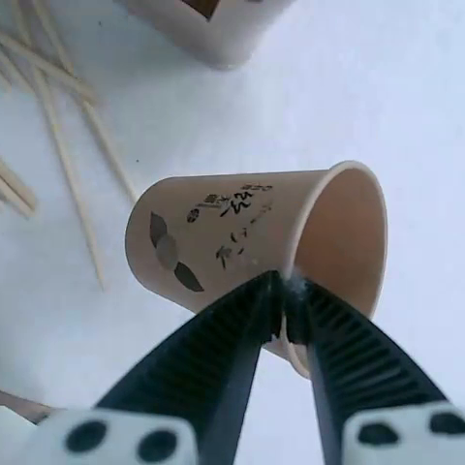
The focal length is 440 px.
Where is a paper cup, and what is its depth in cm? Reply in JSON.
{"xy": [230, 228], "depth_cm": 15.4}
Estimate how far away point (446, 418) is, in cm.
7.8
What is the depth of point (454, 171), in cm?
33.4
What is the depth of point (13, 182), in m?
0.245
